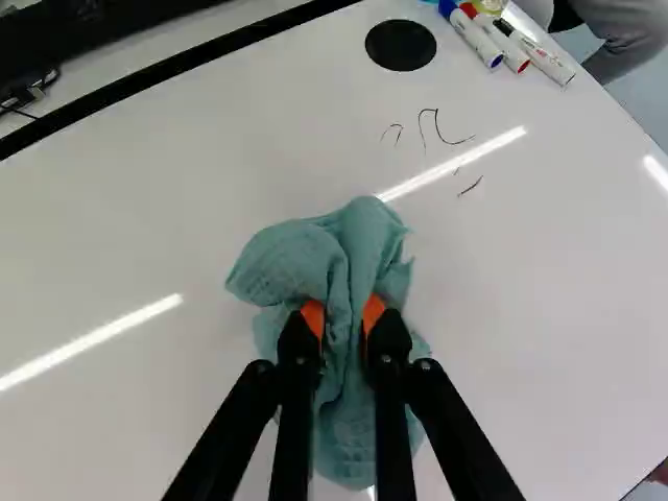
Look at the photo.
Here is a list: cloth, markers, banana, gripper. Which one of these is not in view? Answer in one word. Banana
depth from camera for the point at (x=100, y=258)
In m, please. Its depth is about 0.244 m.
Okay, the point at (x=299, y=126) versus the towel near (x=359, y=235): which one's closer to the camera? The towel near (x=359, y=235) is the nearer one.
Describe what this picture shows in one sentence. A black gripper with orange tips is at a teal cloth on a shiny white surface that has a few dark pen marks, with some markers near the far edge.
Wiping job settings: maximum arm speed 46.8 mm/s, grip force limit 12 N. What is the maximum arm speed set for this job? 46.8 mm/s
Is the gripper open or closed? The gripper is mostly closed, with its tips pinching part of the cloth.
